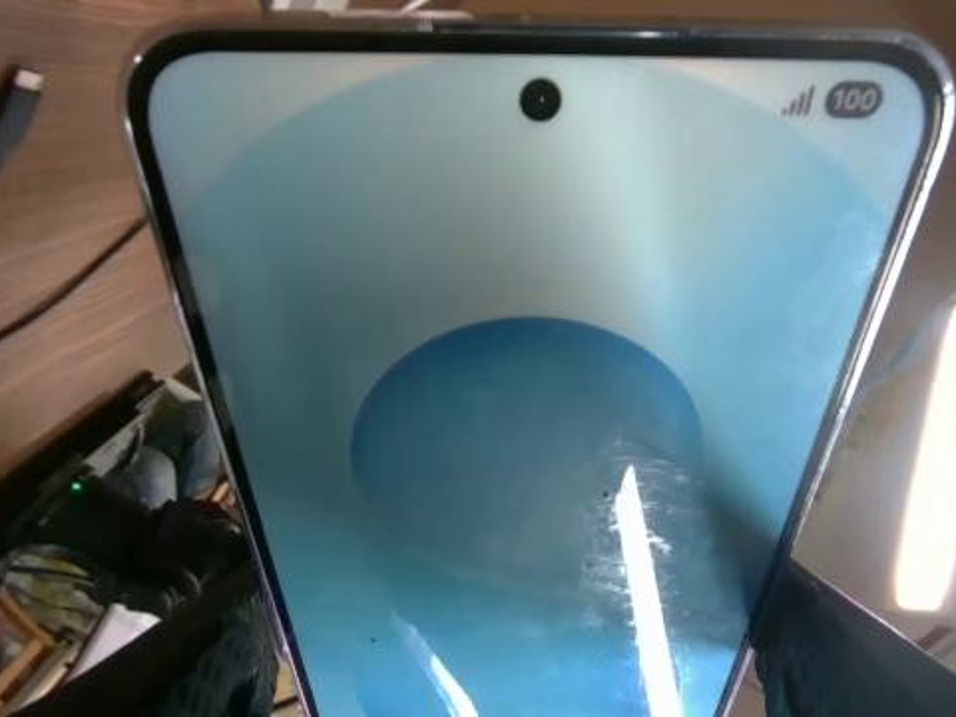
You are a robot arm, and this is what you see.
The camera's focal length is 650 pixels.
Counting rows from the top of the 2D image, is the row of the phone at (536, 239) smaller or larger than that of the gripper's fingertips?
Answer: Smaller
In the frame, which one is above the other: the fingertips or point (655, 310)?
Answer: Point (655, 310)
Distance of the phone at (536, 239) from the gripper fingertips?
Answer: Around 5.7 cm
